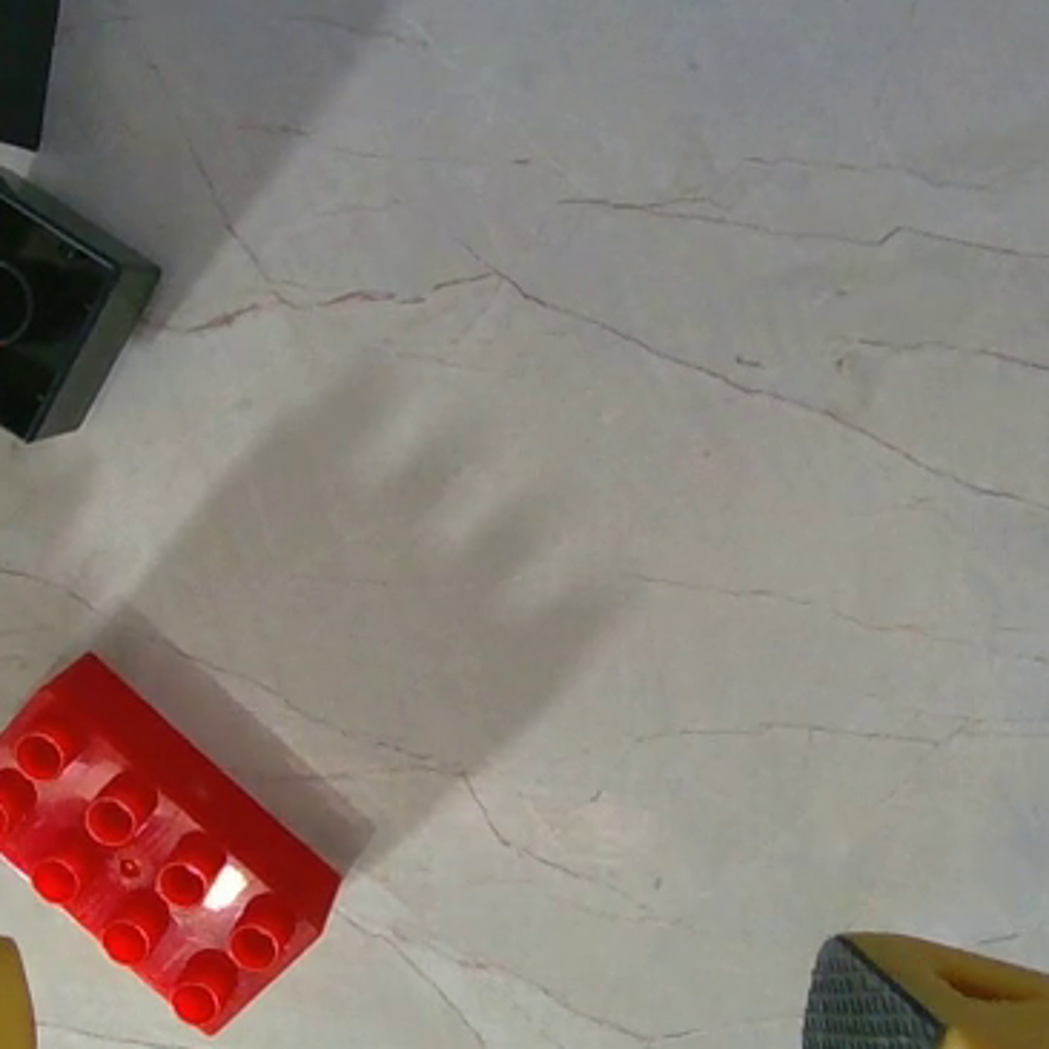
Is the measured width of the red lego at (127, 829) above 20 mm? yes
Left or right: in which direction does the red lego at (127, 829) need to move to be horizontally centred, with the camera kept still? right
